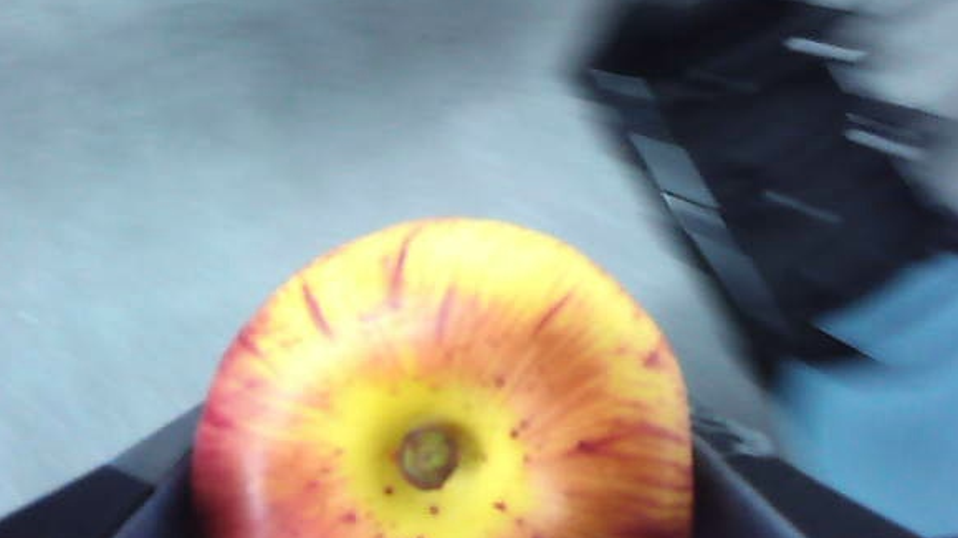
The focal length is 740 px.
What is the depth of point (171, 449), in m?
0.101
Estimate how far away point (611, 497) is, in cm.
8.7
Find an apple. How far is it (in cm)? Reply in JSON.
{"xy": [452, 408], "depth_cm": 8.9}
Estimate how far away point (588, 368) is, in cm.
9.0
